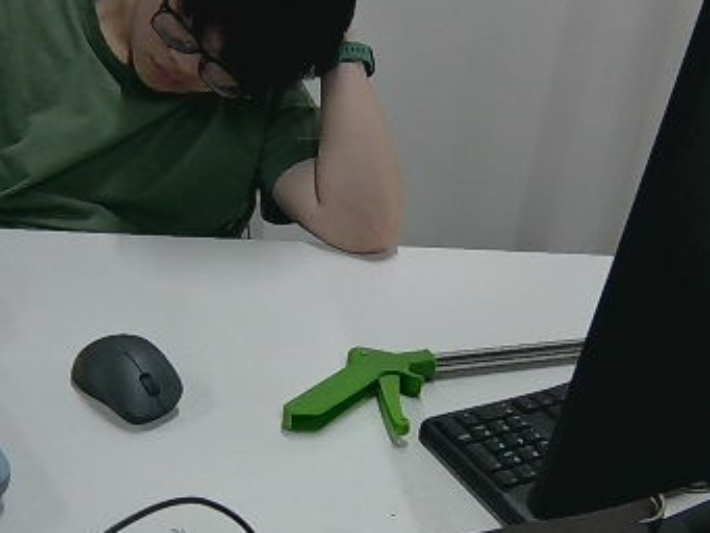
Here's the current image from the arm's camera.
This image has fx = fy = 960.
<question>Tell me how far into the scene point x=492, y=69 sits, measured from the camera. Answer in meters.</question>
<answer>2.331 metres.</answer>
<question>Point x=563, y=144 is further than point x=169, y=452 by how much? Answer in meters.</question>
<answer>The gap is 1.714 metres.</answer>
<question>Please report the distance between the lens and point x=313, y=107. Answer in meters.</question>
<answer>1.171 metres, roughly.</answer>
<question>Is point x=244, y=481 more in the foreground than point x=355, y=300? (yes/no)</question>
<answer>Yes.</answer>
